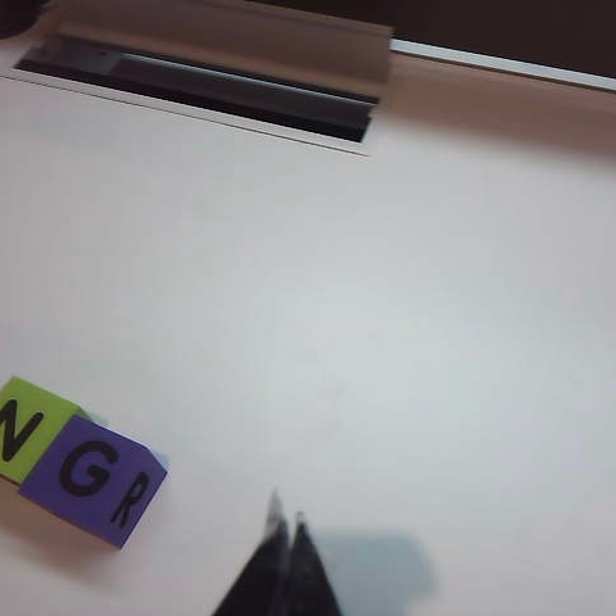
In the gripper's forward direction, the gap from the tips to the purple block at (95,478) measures 160 millimeters.
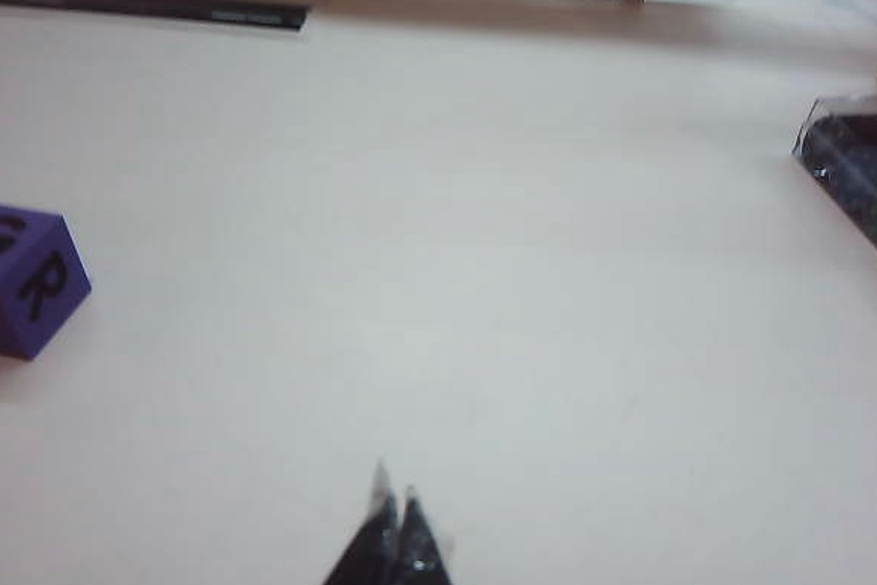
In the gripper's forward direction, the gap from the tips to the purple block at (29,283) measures 195 millimeters.
